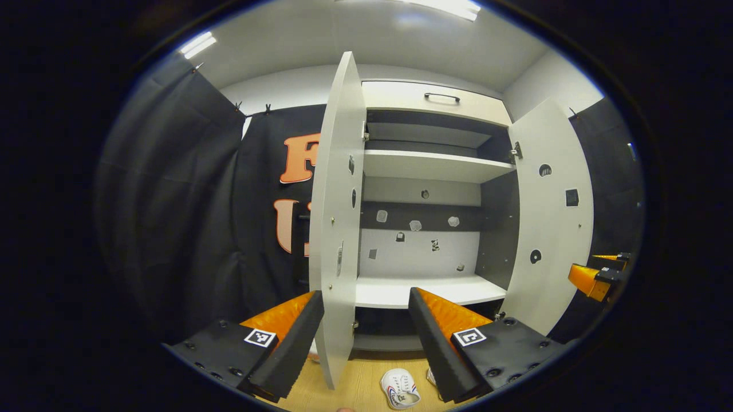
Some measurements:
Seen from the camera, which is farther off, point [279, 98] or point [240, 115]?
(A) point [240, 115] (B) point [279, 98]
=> (B)
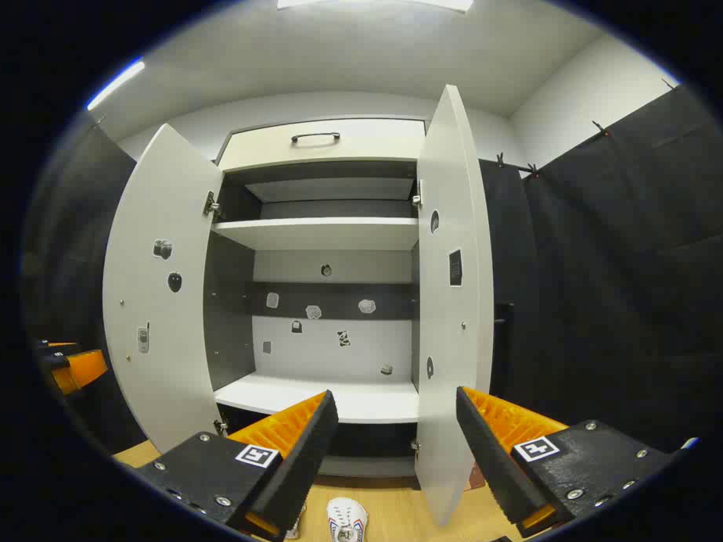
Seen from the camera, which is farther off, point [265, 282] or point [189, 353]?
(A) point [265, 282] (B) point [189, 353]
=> (A)
